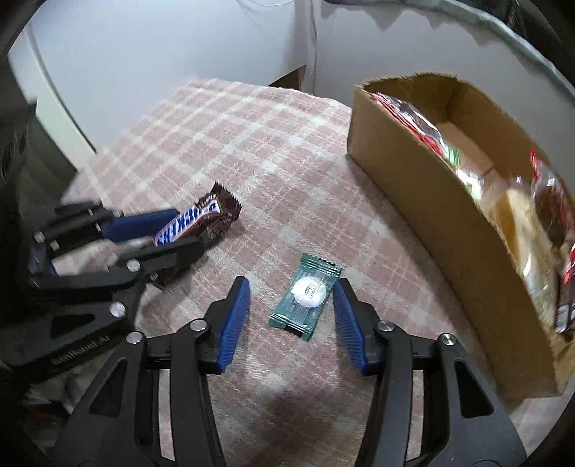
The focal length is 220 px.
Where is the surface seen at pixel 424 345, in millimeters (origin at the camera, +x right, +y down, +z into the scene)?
(55, 48, 67)

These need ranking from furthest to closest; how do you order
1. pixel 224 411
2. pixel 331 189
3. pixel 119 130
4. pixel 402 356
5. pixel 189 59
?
pixel 189 59 > pixel 119 130 > pixel 331 189 > pixel 224 411 > pixel 402 356

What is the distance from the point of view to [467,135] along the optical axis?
175mm

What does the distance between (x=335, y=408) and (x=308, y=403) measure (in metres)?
0.02

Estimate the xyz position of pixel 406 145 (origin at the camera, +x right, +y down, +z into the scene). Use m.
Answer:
(0.063, -0.044, 0.101)

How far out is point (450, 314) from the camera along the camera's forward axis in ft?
0.35

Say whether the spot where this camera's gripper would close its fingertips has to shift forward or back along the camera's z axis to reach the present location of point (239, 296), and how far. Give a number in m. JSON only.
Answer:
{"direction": "back", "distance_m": 0.026}

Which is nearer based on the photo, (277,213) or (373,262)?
(373,262)

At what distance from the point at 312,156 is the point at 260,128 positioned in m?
0.07

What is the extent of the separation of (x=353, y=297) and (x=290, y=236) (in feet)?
0.19

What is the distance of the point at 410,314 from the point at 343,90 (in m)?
0.68

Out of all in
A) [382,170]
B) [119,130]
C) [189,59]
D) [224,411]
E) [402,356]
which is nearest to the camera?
[402,356]

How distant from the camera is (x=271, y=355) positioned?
4.25 inches

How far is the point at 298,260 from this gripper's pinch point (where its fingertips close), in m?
0.02

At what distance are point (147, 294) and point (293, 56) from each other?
2.179 feet

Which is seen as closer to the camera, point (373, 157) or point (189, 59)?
point (373, 157)

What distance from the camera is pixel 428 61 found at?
13.64 inches

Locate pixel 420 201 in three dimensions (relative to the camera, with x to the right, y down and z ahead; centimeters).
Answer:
(7.7, -1.5, 11.3)

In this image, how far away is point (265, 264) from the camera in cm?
13.5

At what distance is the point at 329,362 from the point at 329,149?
15.8cm

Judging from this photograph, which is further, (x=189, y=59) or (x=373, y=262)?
(x=189, y=59)

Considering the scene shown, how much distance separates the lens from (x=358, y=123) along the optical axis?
13.4 centimetres

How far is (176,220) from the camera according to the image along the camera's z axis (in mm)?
133

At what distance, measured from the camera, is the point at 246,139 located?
0.629 feet

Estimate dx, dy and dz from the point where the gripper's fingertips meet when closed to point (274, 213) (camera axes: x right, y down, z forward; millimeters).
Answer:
(-11, -46, 23)

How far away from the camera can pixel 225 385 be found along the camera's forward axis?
0.10 meters

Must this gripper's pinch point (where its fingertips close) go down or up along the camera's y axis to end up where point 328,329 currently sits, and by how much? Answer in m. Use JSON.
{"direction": "down", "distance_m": 0.021}
